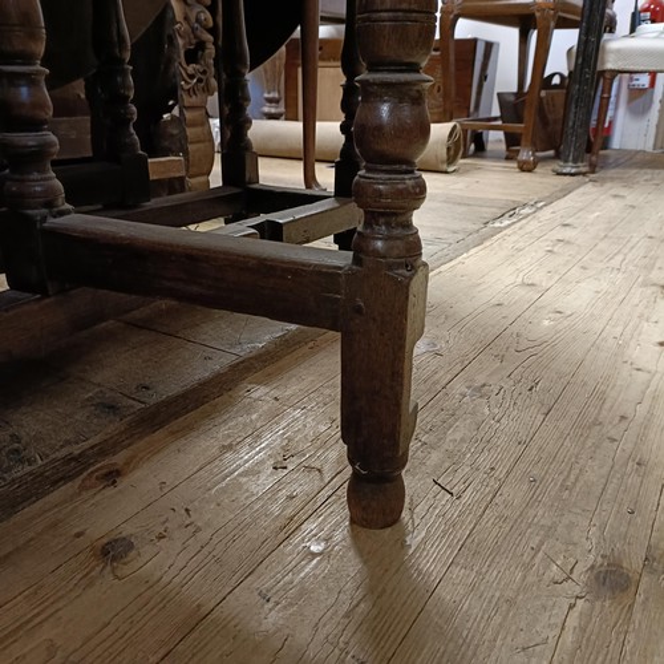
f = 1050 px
What is the depth value of the rolled paper roll? (Unit: meters)
=> 4.17
What is the depth value of pixel column 48, row 469? (Unit: meters)
=> 2.03
What is the depth value of pixel column 550, row 488? (Unit: meters)
=> 2.03
What is the depth value of pixel column 440, row 304? (Unit: meters)
=> 2.49
What is the depth value of pixel column 462, row 425? (Unit: meters)
=> 2.13
Now find how far pixel column 462, row 425 is from the rolled paper roll at column 332, row 141. (Unit: meters)
=> 2.27
